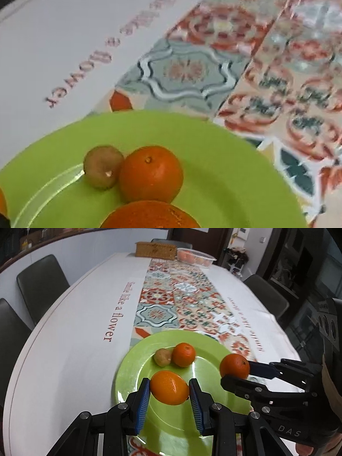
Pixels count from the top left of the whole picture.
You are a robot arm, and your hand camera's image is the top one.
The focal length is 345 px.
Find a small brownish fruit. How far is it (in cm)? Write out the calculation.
Position in the image: (103, 166)
Opposite edges: (94, 189), (107, 145)
Apparent size = √((107 − 94)² + (189 − 145)²) = 46 px
Actual size ≈ 3.0 cm
Distance from the camera = focal length × actual size / apparent size = 345 × 3.0 / 46 = 22.5 cm
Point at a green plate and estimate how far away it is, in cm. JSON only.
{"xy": [235, 171], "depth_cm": 21.6}
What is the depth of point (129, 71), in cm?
32.0
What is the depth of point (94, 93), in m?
0.31
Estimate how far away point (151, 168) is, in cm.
20.2
